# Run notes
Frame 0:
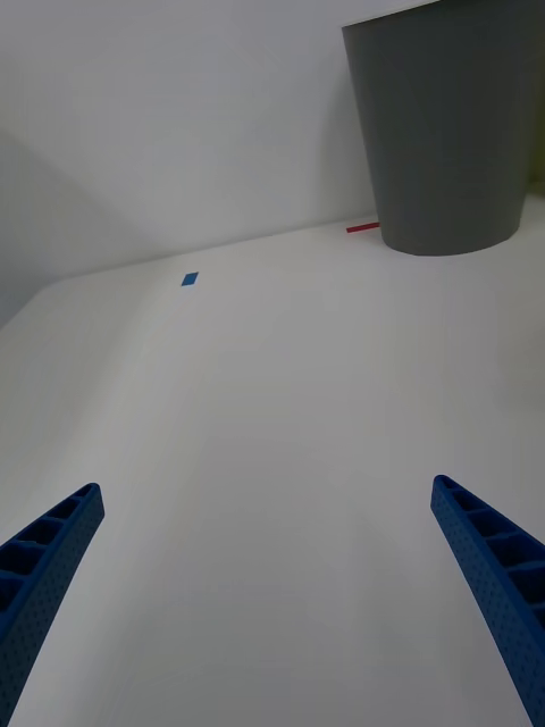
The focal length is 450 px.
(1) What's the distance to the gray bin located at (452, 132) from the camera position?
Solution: 40.5 cm
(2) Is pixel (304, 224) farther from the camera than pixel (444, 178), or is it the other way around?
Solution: Pixel (304, 224)
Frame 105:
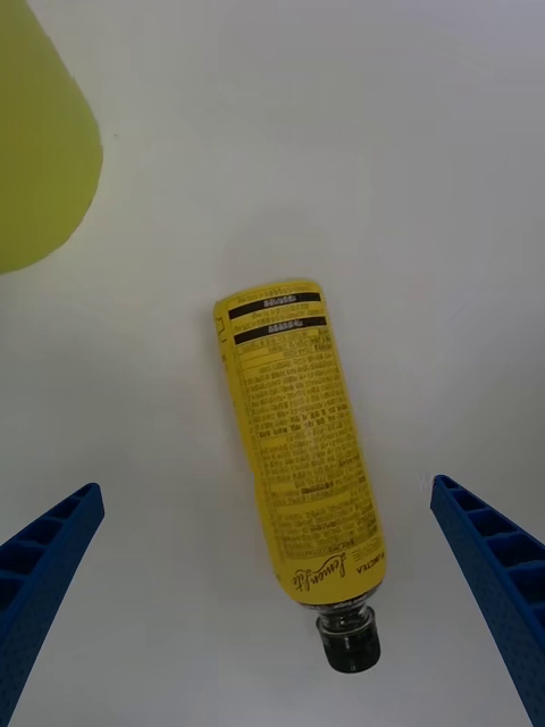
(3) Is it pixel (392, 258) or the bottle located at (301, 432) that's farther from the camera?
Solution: Pixel (392, 258)
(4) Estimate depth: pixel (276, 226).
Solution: 28.7 cm
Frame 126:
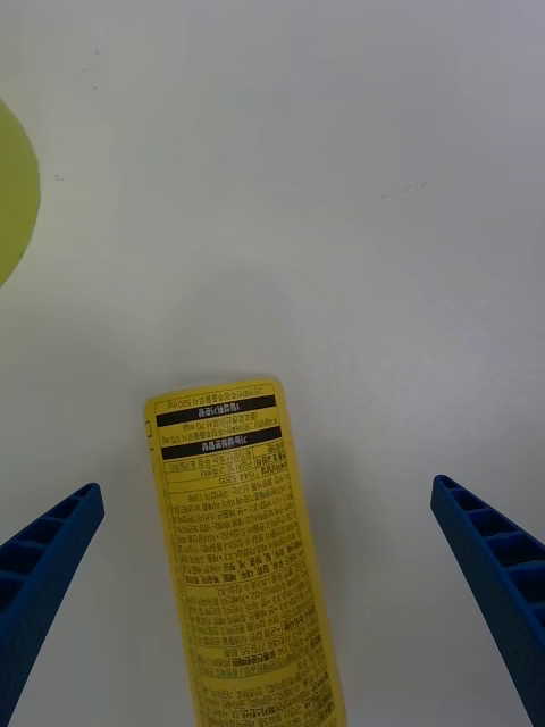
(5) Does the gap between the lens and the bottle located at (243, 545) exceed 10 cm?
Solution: Yes
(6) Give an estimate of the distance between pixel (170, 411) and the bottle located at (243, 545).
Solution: 5.9 cm
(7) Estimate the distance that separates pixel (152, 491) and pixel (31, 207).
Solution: 17.0 cm
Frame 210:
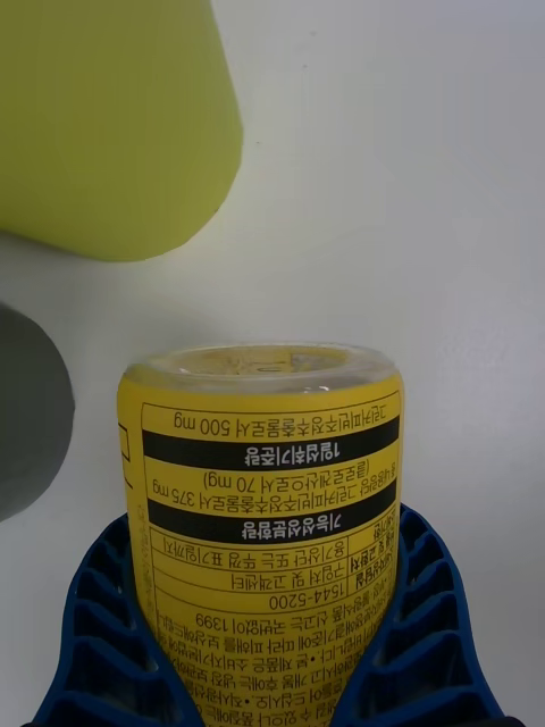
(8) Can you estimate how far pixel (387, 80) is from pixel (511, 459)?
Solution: 23.4 cm
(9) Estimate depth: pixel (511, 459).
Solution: 24.0 cm
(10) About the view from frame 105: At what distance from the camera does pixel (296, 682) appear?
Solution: 26.8 cm
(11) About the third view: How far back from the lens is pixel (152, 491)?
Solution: 23.5 cm
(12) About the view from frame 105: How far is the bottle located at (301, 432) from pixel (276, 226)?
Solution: 14.1 cm
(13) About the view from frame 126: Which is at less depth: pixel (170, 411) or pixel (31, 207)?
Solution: Pixel (170, 411)
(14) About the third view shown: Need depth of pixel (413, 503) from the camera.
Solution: 21.7 cm
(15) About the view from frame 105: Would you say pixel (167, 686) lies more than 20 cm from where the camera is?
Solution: Yes
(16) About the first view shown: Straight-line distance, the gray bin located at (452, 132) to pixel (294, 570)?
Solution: 39.5 cm
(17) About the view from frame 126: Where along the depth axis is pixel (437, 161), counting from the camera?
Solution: 23.0 cm
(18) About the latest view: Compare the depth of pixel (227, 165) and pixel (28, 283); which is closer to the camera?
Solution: Pixel (227, 165)
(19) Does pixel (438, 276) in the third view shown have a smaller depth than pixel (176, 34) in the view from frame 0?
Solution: Yes
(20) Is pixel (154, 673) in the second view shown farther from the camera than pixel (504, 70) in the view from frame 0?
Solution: No
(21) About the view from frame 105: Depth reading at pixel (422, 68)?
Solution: 28.0 cm
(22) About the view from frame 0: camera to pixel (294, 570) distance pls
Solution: 23.7 cm
